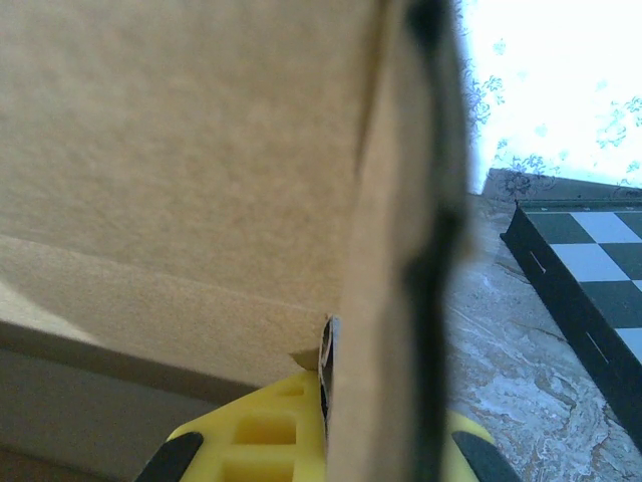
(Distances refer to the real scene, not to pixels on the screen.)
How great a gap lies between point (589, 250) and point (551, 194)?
0.121 meters

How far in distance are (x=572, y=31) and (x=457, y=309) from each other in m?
0.243

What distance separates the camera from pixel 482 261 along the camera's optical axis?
0.340 meters

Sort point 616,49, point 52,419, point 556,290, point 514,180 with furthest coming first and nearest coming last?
point 514,180 > point 616,49 > point 556,290 > point 52,419

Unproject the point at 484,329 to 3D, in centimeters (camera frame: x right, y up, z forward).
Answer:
(11.8, -6.4, 28.4)

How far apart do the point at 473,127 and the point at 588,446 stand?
11.03 inches

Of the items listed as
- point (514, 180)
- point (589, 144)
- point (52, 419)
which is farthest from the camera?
point (514, 180)

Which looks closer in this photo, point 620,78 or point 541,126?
point 620,78

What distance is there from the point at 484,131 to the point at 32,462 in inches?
16.45

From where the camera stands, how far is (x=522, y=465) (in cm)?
21.4

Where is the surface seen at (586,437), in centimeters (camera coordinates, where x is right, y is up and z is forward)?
(15.5, -11.5, 22.7)

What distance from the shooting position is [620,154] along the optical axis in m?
0.356

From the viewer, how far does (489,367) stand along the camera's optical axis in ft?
0.855

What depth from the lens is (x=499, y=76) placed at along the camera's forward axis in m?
0.349

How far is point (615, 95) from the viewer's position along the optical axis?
0.330 meters

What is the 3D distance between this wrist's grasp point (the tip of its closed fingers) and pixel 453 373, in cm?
19.1

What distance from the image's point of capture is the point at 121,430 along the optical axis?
0.655ft

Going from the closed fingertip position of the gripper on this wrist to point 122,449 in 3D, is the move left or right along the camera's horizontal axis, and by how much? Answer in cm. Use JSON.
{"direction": "left", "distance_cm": 10.2}

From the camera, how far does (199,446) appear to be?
0.060m

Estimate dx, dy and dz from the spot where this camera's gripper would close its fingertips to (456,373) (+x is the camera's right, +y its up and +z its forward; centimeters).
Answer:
(8.7, -5.1, 16.3)

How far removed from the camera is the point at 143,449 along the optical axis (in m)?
0.194

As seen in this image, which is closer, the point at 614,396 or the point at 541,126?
the point at 614,396

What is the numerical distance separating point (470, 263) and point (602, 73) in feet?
0.628

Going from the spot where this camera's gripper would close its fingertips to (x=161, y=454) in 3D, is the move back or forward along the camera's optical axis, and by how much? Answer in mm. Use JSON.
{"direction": "back", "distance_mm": 35}

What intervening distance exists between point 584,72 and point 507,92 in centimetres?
6.0

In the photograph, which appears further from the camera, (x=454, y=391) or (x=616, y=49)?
(x=616, y=49)

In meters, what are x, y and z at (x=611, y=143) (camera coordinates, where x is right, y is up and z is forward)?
(0.263, 0.089, 0.352)
